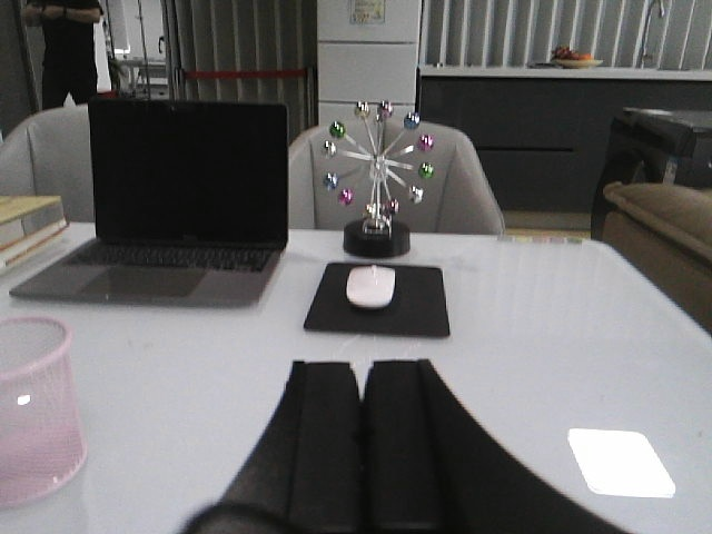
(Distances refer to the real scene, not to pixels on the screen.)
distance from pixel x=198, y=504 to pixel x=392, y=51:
297 cm
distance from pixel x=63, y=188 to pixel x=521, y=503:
131 cm
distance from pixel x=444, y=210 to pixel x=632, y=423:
60 cm
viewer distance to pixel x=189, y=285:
69 cm
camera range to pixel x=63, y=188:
120 cm
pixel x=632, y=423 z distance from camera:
46 cm
